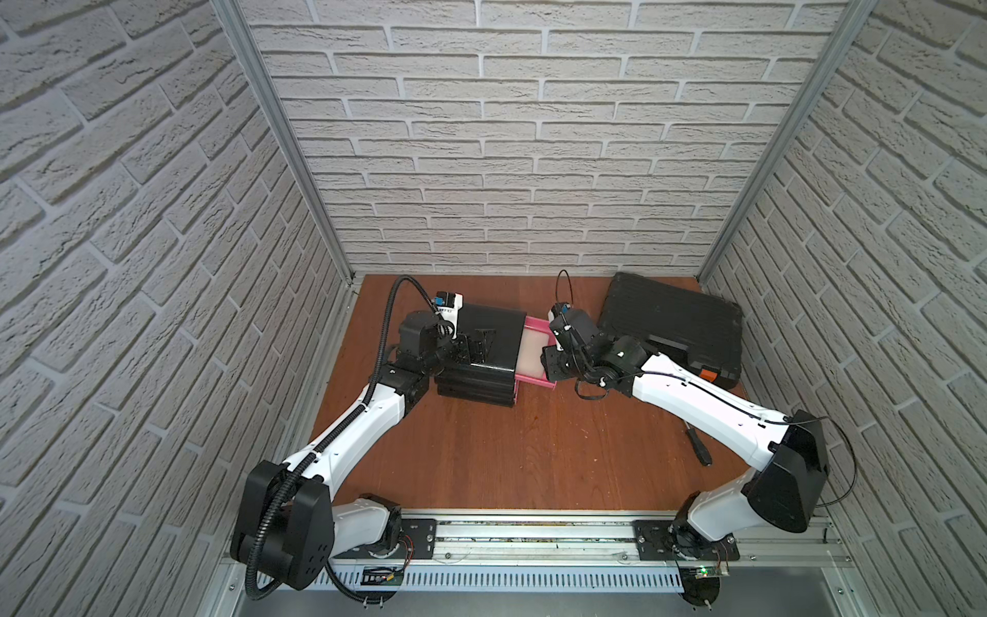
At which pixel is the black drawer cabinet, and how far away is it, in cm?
(489, 378), 81.2 cm
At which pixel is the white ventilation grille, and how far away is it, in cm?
(604, 580), 72.0 cm
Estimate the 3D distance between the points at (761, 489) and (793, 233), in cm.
69.7
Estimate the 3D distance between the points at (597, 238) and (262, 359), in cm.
95.9
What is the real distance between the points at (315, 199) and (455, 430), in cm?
72.8
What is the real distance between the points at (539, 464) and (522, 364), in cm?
23.6
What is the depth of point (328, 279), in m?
1.16
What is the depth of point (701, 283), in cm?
127.2
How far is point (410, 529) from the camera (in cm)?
76.2
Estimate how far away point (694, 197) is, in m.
1.06
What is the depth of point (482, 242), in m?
1.18
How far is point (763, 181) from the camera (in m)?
0.96
